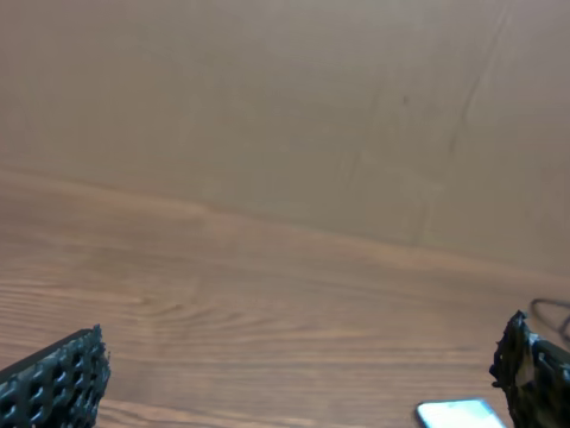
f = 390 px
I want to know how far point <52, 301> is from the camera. 36.1 centimeters
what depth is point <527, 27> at 55.0 centimeters
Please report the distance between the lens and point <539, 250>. 70.0 centimeters
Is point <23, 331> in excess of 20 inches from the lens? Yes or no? no
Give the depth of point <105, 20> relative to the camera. 51.7 centimeters
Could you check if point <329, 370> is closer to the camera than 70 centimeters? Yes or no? yes
